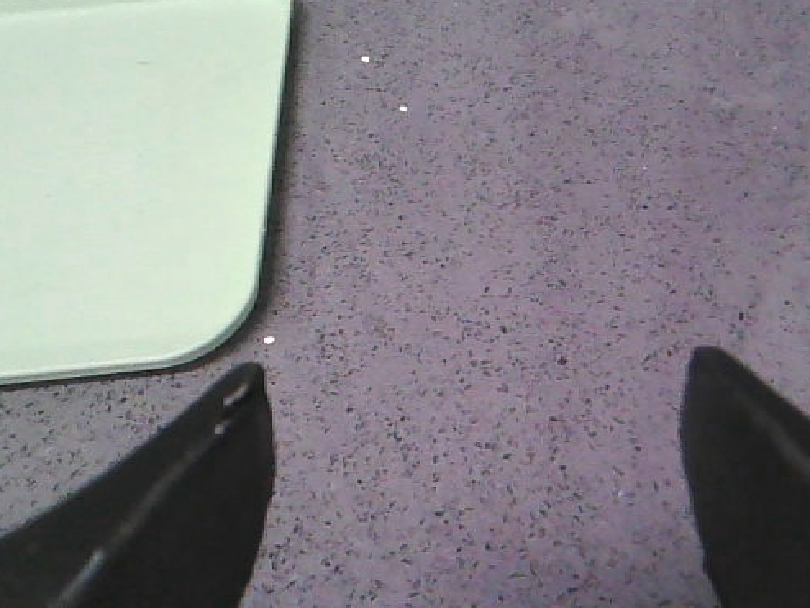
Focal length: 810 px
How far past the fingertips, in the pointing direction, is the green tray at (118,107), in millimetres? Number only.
314

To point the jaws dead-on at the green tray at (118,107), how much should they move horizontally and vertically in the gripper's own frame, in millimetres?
left by 190, then down by 35

